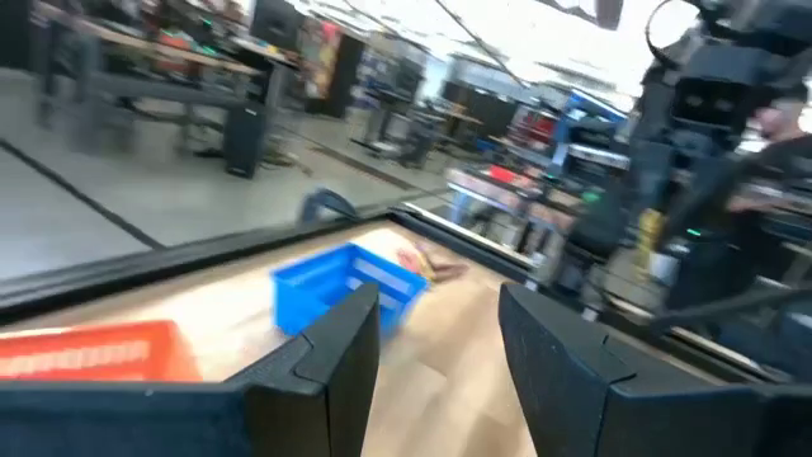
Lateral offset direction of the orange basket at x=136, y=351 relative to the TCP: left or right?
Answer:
Measured against the claw, the orange basket at x=136, y=351 lies left.
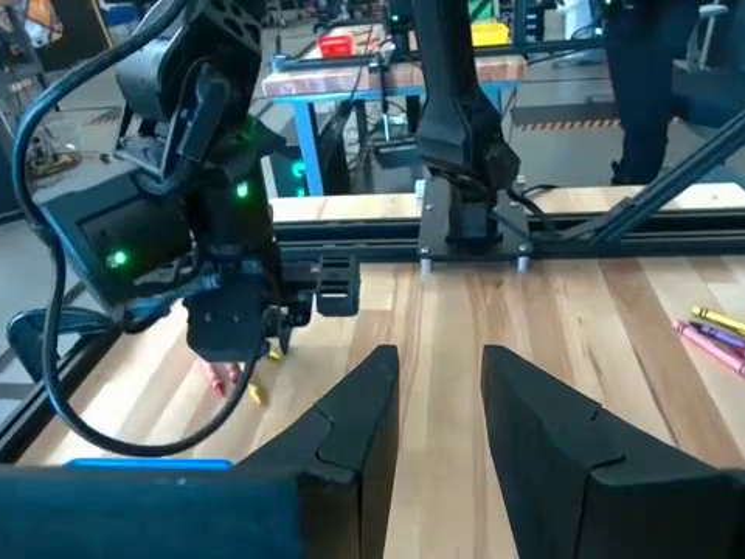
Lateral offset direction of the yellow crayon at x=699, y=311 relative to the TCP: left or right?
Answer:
Measured against the claw, the yellow crayon at x=699, y=311 lies right.
